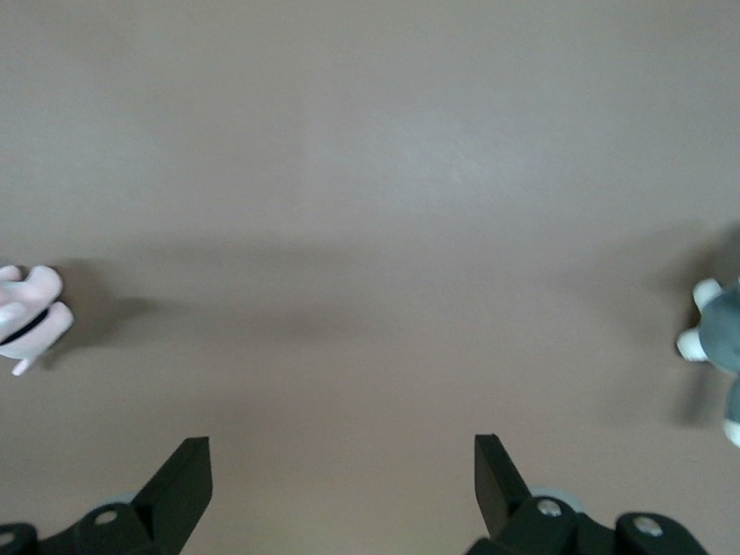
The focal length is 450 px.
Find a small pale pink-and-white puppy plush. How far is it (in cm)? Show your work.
Position in the image: (35, 320)
Endpoints: (36, 267), (36, 357)
Apparent size = 357 - 267 = 90 px
Actual size ≈ 11.9 cm
Distance = focal length · actual size / apparent size = 450 · 11.9 / 90 = 59.5 cm
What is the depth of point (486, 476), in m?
0.137
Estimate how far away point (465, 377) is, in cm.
62.5
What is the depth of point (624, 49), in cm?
54.5
